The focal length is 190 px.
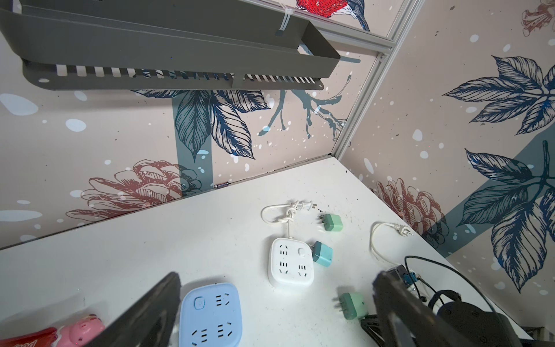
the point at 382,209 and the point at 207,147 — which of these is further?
the point at 382,209

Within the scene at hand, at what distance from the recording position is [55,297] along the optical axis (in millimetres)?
319

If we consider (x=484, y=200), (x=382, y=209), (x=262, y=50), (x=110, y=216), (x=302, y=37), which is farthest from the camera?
(x=382, y=209)

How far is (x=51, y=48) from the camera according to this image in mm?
159

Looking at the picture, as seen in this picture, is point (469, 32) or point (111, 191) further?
point (469, 32)

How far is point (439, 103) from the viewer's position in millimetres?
565

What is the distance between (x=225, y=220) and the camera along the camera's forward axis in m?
0.50

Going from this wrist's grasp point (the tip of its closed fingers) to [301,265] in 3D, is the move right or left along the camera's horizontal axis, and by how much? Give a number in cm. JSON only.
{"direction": "right", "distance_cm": 5.7}

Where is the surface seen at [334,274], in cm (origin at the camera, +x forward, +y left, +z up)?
(46.7, -14.0, -23.6)

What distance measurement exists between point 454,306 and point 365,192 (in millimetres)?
487

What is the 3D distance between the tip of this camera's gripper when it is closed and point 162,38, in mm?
225

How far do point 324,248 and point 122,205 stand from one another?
1.607 ft

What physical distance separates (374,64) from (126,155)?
0.77 metres

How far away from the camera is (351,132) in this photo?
2.696ft

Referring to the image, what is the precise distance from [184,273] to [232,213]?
0.17 m

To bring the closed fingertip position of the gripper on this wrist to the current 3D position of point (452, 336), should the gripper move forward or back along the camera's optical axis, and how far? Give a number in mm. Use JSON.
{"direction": "back", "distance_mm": 35}

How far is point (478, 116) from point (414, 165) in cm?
20.1

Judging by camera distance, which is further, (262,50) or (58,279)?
(58,279)

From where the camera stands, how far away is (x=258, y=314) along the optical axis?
1.218 feet

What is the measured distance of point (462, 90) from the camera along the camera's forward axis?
51.8cm

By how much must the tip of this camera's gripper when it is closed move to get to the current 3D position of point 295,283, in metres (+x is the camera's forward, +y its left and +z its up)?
(0.307, -0.040, -0.169)

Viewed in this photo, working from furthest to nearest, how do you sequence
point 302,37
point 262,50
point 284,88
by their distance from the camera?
point 302,37 > point 284,88 > point 262,50

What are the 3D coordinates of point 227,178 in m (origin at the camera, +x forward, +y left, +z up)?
(0.613, 0.153, -0.027)

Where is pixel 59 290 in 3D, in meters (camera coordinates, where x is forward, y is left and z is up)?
(0.327, 0.364, -0.191)

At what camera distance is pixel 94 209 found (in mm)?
426

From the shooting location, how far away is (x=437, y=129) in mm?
581

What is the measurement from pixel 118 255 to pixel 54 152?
0.674 ft
